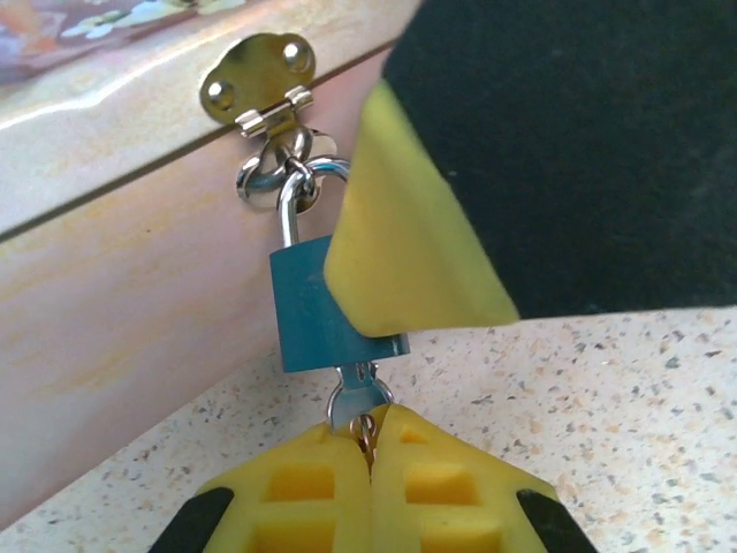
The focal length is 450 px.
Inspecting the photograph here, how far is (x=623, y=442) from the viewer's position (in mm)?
132

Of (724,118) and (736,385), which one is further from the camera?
(736,385)

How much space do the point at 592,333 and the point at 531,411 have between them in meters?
0.034

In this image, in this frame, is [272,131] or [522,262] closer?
[522,262]

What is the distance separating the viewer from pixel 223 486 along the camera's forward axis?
63mm

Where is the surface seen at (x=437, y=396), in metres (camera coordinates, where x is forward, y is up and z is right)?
(0.152, -0.041, 0.023)

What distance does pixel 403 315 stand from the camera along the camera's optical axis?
0.065 metres

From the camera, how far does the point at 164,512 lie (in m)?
0.155

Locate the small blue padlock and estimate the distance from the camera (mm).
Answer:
[310,317], 85 mm

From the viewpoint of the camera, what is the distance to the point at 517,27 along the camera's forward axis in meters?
0.047

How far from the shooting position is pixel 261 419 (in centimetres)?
16.3

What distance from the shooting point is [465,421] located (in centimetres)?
14.6

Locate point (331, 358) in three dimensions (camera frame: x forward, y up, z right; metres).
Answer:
(0.082, -0.015, -0.007)

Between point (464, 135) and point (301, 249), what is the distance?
0.045 meters

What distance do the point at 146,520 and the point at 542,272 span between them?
168mm

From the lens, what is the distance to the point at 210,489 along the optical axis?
6.3 cm

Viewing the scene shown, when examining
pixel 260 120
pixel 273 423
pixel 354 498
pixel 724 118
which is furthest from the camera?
pixel 273 423

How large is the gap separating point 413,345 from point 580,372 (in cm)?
5.6

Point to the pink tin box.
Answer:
(127, 277)

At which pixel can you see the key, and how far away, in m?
(359,395), 0.091 m
